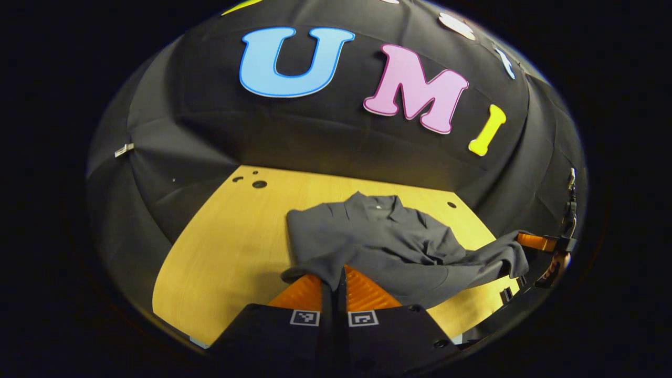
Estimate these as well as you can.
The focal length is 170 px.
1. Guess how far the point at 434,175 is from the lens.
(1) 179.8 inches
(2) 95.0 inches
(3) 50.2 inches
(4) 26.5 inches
4
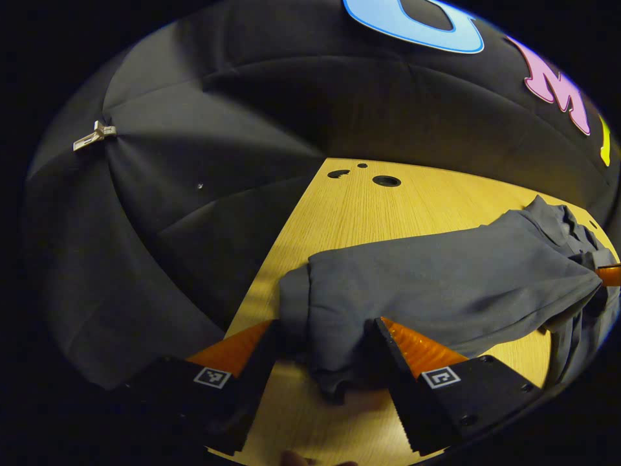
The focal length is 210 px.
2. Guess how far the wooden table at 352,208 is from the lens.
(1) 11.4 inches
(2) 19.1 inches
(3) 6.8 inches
1
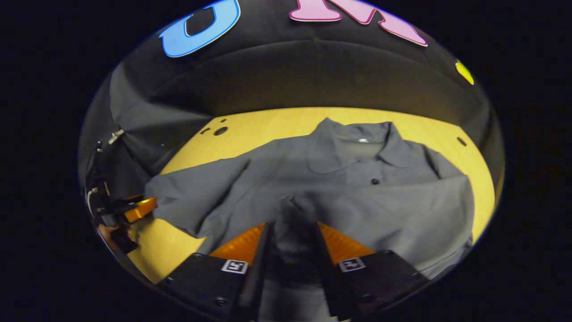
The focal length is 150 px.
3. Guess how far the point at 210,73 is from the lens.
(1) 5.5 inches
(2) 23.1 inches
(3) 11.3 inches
3
